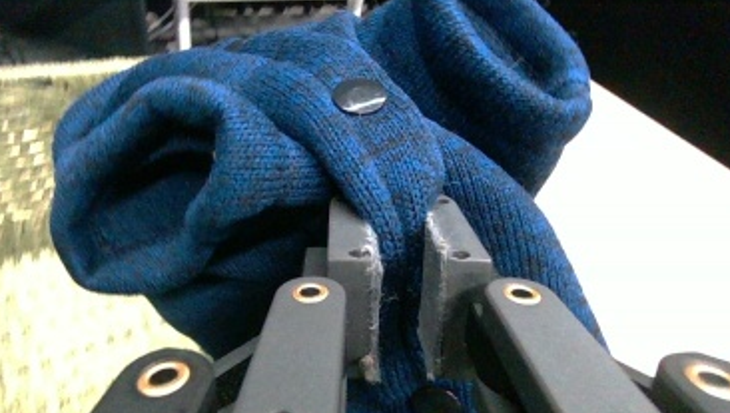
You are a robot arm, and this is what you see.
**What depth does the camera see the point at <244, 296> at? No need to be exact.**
11 cm

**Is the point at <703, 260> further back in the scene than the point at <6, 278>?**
yes

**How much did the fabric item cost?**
The photo can't show that.

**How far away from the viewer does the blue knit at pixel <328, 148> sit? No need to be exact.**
9 cm

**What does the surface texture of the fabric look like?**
It has a fine knitted texture with darker flecks running through it.

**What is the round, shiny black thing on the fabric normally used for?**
It looks like a button or snap, which is normally used to fasten clothing closed.

